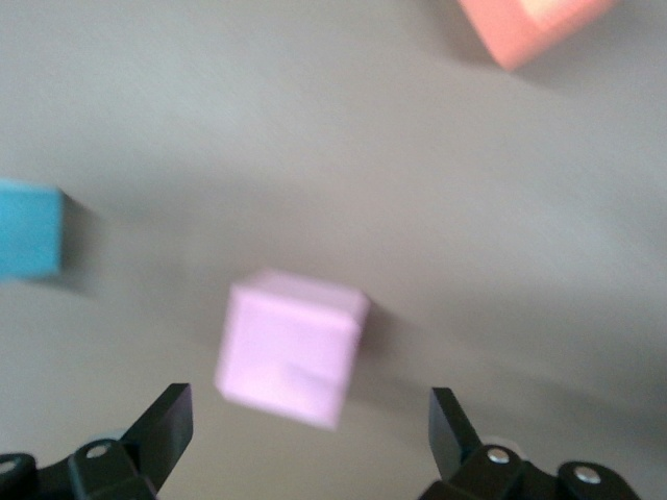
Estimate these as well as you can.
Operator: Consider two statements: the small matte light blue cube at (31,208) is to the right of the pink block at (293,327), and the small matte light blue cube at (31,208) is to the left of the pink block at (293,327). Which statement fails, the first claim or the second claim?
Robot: The first claim.
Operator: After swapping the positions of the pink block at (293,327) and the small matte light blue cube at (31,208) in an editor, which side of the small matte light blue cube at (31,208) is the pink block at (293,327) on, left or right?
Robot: Left.
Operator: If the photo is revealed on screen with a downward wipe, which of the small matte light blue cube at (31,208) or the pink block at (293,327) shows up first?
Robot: The small matte light blue cube.
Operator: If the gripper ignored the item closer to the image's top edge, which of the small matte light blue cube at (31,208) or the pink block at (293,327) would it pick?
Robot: The pink block.
